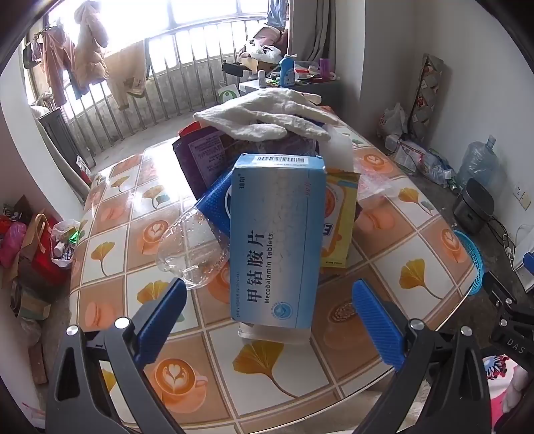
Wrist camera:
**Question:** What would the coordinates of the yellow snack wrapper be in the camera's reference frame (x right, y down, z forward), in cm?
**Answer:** [7.2, 0.3, 20.4]

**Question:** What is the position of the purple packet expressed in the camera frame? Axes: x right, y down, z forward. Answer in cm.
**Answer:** [-6.9, -7.4, 21.0]

